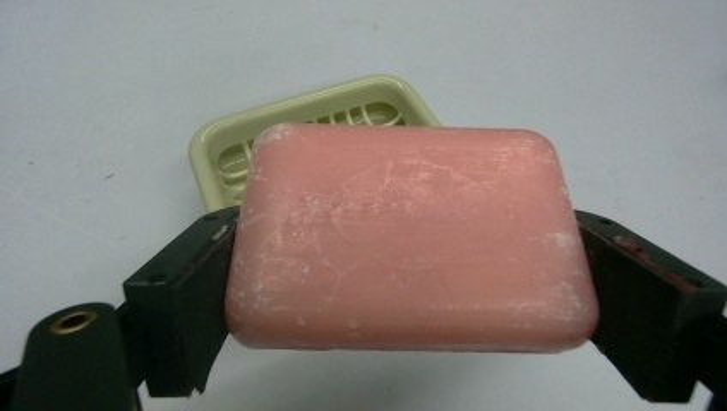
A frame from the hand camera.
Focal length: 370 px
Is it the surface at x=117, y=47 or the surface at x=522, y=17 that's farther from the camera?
The surface at x=522, y=17
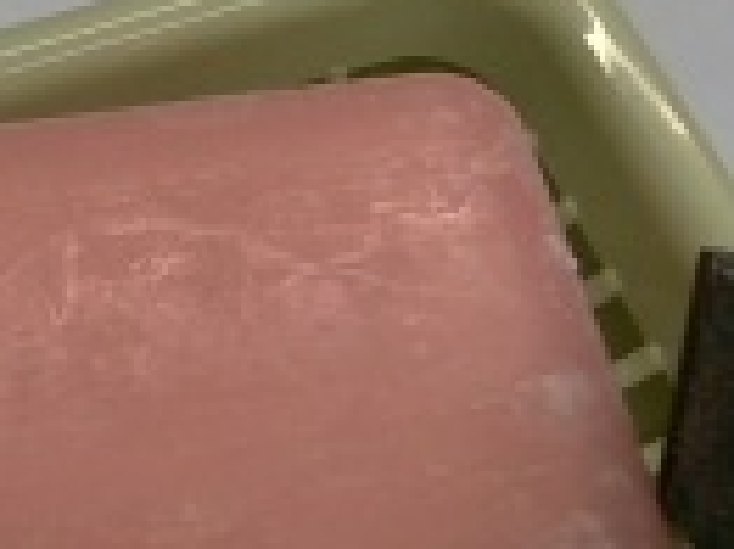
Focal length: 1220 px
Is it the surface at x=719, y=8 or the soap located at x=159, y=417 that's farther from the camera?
The surface at x=719, y=8
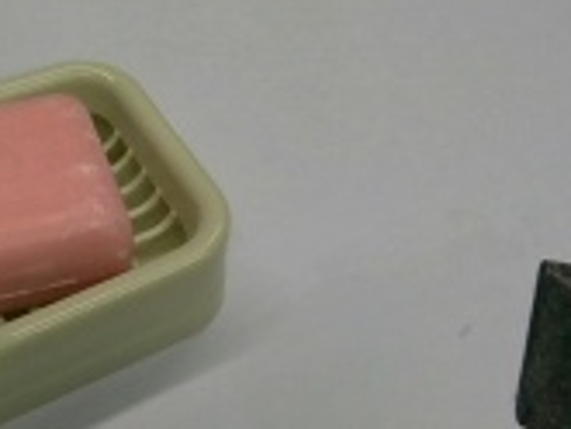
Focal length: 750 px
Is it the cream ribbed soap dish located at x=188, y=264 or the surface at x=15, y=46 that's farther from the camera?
The surface at x=15, y=46
